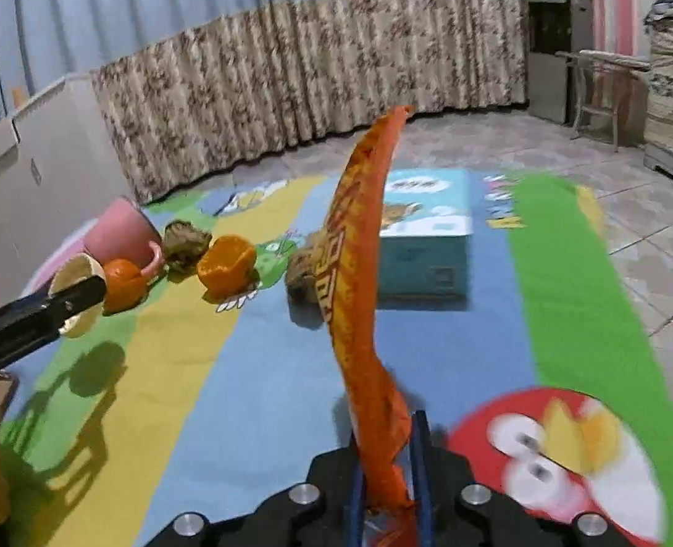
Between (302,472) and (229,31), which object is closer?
(302,472)

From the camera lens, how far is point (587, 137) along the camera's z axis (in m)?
1.890

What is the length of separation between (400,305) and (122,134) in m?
2.263

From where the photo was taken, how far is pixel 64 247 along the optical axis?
48.9cm

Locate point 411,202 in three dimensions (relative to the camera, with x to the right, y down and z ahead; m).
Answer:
(0.049, -0.048, 0.249)

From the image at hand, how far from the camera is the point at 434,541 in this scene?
5.6 centimetres

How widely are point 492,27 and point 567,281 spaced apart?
2.744 metres

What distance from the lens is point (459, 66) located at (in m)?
2.283

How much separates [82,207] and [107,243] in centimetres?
159.3

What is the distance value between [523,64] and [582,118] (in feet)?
2.186

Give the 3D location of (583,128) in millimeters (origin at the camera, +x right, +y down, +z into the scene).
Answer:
(1571, -1025, 1998)

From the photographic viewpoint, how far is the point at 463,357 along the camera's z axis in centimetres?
19.0

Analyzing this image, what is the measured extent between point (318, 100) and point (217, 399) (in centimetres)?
232.7

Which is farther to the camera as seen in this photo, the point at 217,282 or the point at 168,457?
the point at 217,282

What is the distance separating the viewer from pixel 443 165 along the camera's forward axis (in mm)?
1719

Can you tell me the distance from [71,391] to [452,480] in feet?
0.960

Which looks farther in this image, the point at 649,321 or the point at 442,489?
the point at 649,321

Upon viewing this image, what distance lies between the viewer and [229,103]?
2059 millimetres

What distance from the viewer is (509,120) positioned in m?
2.277

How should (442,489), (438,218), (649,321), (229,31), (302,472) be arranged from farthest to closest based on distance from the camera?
(229,31), (649,321), (438,218), (302,472), (442,489)

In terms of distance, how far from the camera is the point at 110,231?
31.4cm

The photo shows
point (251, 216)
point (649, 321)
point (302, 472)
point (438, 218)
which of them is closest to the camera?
point (302, 472)

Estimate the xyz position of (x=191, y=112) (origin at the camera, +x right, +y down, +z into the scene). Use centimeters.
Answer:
(-87.6, -97.0, 200.8)
